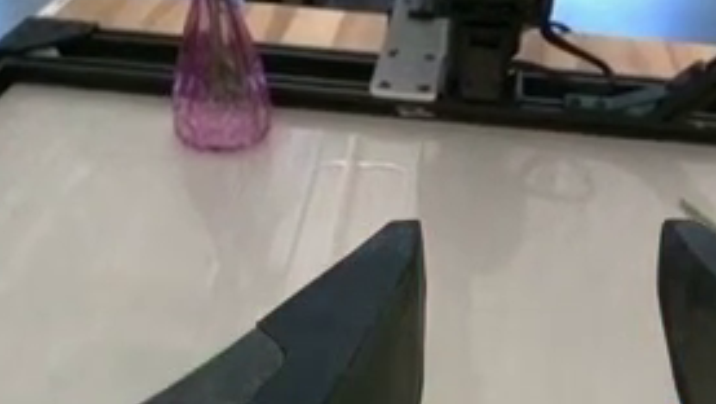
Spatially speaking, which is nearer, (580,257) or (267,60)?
(580,257)

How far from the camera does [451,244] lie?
52.5cm

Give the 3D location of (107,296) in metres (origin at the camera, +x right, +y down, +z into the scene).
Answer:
(-0.136, 0.050, 0.489)

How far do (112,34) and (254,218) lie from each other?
0.843 ft

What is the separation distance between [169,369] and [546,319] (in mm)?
203

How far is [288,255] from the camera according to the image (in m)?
0.518

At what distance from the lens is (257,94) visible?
1.957ft

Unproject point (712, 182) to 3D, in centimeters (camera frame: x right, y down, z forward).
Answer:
(25.7, -1.3, 58.2)

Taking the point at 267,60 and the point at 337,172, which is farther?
the point at 267,60

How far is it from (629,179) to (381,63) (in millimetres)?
218

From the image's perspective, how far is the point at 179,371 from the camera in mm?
446

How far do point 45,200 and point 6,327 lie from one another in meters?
0.111

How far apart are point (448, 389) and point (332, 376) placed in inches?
14.91

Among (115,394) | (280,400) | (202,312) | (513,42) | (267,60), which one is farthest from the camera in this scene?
(267,60)

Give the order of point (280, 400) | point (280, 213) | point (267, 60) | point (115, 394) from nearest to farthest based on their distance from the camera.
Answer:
point (280, 400) < point (115, 394) < point (280, 213) < point (267, 60)

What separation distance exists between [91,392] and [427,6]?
45.2 centimetres

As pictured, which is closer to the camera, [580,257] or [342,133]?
[580,257]

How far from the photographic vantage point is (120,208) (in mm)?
551

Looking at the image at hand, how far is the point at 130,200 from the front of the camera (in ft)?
1.832

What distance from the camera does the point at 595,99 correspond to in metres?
0.637

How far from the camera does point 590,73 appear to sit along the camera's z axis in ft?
2.176

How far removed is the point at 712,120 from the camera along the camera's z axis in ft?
2.029

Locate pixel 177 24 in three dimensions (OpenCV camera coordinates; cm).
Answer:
(-15.3, -15.3, 73.2)
